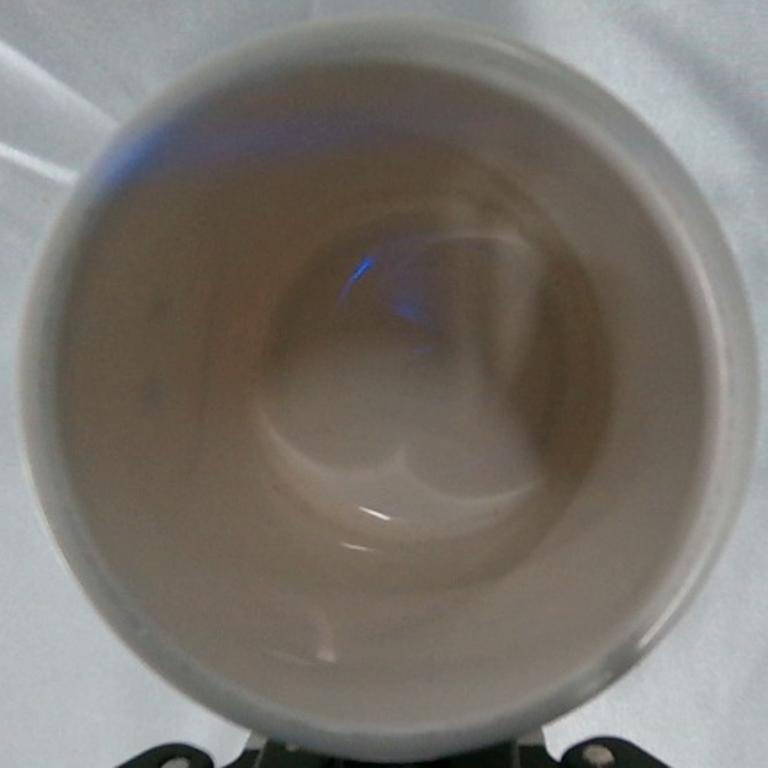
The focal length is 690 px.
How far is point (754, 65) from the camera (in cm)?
19.3
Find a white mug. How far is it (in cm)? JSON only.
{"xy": [389, 378], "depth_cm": 16.9}
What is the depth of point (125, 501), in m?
0.100
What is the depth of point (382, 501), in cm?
17.4
